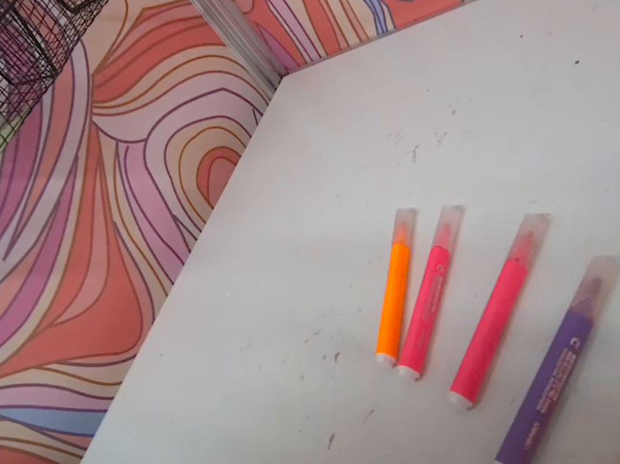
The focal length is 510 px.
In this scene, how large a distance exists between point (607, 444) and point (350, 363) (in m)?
0.18

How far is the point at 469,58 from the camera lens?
538mm

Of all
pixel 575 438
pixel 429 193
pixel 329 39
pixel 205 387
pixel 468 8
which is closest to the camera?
pixel 575 438

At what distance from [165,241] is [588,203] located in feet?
1.74

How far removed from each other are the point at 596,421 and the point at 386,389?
0.13m

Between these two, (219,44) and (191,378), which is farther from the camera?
(219,44)

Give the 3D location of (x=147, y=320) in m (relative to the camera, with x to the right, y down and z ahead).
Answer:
(-0.227, 0.115, 0.688)

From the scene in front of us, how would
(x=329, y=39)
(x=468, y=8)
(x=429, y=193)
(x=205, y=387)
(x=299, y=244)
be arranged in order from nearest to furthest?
1. (x=429, y=193)
2. (x=205, y=387)
3. (x=299, y=244)
4. (x=468, y=8)
5. (x=329, y=39)

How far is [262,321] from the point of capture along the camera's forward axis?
1.654ft

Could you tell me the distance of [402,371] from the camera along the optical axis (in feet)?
1.20

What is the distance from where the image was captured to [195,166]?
75.5cm

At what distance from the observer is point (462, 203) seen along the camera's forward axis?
1.413 feet

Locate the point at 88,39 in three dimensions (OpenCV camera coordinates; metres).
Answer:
(-0.290, -0.232, 0.652)

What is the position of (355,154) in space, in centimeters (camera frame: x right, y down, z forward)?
(4.7, -7.9, 56.9)

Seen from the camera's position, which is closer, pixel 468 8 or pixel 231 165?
pixel 468 8

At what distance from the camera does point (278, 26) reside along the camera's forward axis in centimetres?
79.2

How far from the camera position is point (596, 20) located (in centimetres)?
45.7

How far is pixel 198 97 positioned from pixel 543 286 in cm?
57.3

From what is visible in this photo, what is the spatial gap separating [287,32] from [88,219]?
398 millimetres

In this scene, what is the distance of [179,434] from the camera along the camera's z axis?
486 mm

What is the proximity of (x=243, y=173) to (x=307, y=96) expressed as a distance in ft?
0.44

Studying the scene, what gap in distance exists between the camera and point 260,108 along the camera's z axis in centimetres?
84.7

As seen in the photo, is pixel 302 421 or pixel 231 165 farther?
pixel 231 165
